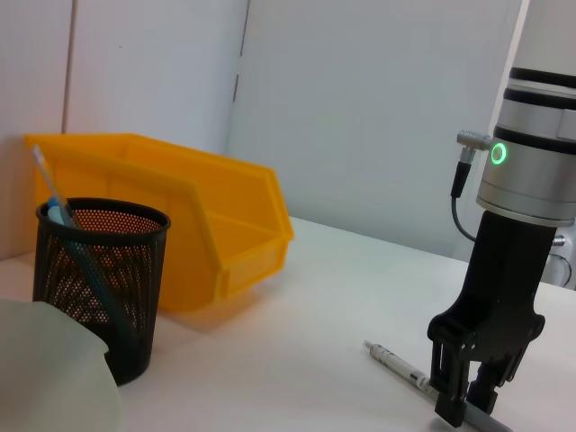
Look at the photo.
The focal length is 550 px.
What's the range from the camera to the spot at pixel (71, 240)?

318 mm

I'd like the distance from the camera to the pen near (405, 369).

424 mm

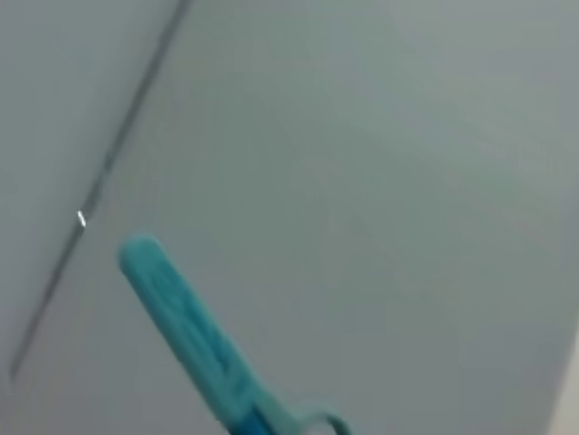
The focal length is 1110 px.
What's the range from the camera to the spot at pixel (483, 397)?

835 mm

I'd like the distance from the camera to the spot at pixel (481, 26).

939 mm

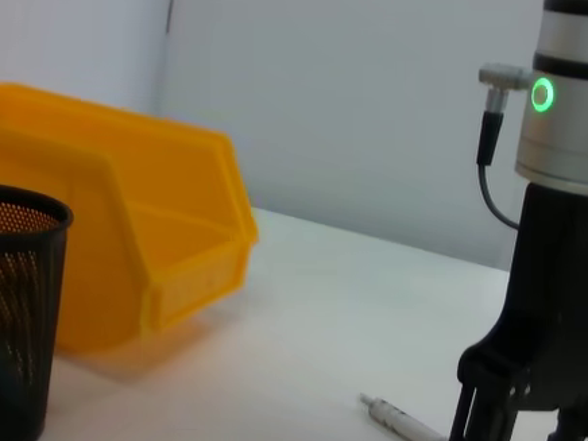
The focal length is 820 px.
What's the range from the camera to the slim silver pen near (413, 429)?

434 mm

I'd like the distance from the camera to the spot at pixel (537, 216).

315 mm

